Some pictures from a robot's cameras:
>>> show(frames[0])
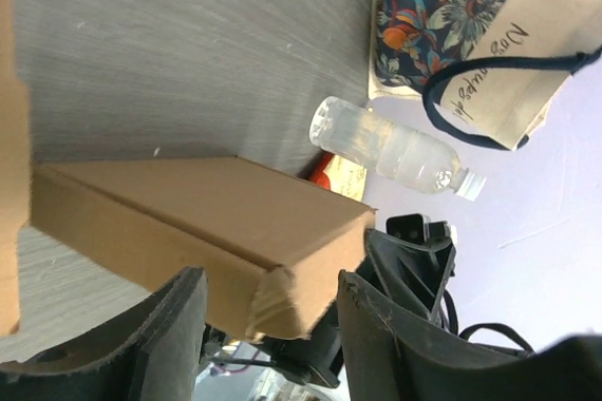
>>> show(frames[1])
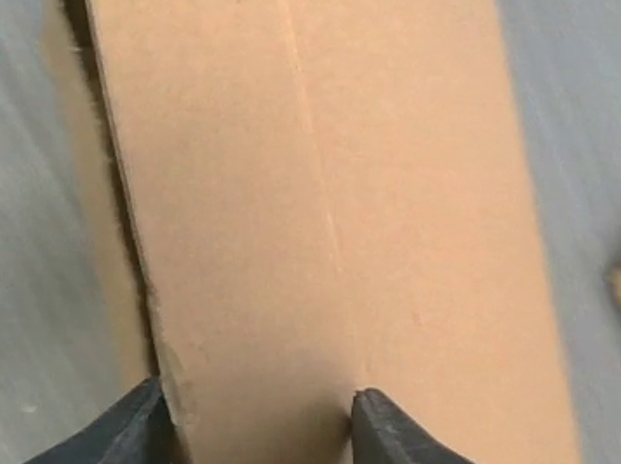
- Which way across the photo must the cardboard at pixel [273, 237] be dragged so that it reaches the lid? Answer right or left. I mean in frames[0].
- right
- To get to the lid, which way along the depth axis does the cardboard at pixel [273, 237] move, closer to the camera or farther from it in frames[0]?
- farther
